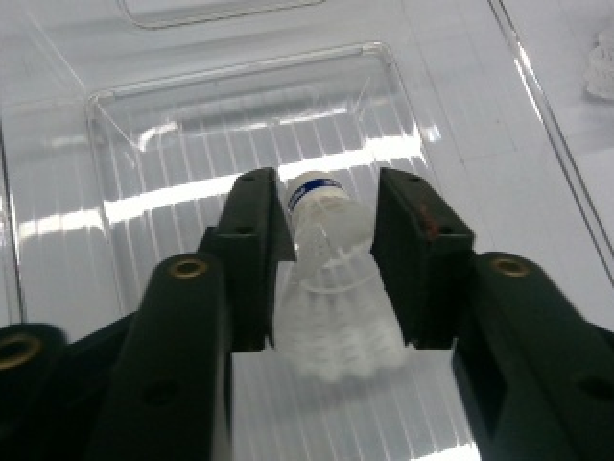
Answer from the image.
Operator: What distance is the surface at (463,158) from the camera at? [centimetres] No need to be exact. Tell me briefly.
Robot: Looking through the camera, the surface at (463,158) is about 21 centimetres away.
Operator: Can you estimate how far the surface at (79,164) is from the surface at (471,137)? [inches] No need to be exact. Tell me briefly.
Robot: The Euclidean distance from the surface at (471,137) to the surface at (79,164) measures 7 inches.
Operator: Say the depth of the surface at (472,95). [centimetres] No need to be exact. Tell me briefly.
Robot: In camera coordinates, the surface at (472,95) has a depth of 22 centimetres.
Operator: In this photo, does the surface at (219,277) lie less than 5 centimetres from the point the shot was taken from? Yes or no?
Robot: no
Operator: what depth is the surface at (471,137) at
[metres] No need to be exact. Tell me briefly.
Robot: Along the camera's viewing axis, the surface at (471,137) is 0.21 metres out.
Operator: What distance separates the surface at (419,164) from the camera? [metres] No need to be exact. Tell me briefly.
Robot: From the lens, the surface at (419,164) is about 0.20 metres away.
